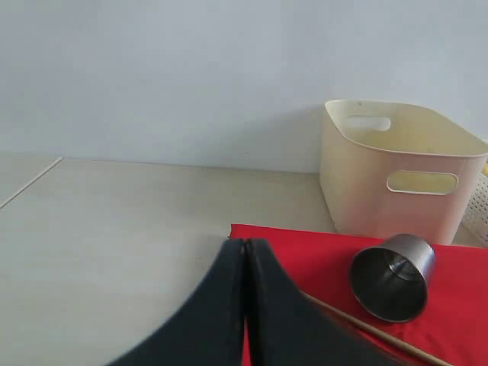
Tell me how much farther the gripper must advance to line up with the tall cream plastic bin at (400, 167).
approximately 298mm
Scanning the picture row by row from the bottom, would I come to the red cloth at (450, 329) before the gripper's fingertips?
yes
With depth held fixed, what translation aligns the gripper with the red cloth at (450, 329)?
191mm to the right, 194mm down
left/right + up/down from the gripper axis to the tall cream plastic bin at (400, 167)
177mm to the right, 79mm down
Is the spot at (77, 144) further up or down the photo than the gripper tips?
up
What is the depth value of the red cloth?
approximately 352mm
